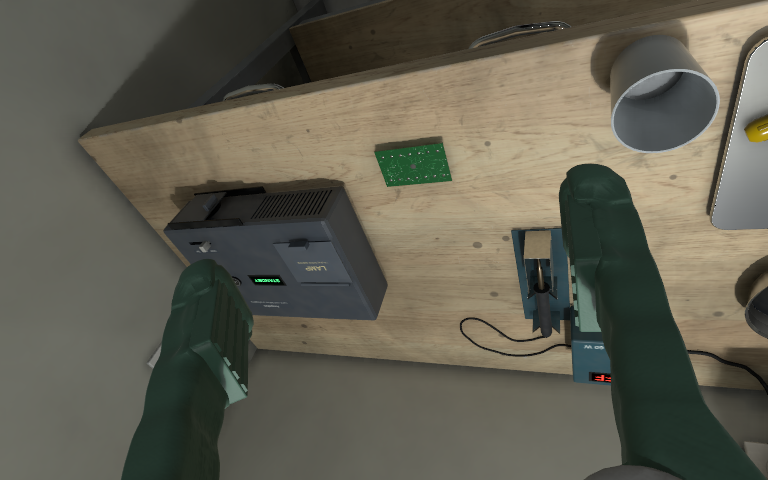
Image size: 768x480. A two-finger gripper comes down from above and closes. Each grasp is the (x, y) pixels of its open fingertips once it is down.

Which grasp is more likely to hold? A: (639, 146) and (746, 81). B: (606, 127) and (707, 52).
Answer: B

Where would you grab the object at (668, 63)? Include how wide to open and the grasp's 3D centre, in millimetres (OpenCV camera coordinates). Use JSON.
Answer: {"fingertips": [[601, 118], [720, 71]], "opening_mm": 90, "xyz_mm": [237, -125, 376]}

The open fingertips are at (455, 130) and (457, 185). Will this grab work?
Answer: No

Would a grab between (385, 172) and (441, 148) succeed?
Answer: No

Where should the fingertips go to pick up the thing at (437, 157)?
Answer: [[407, 133], [417, 186]]

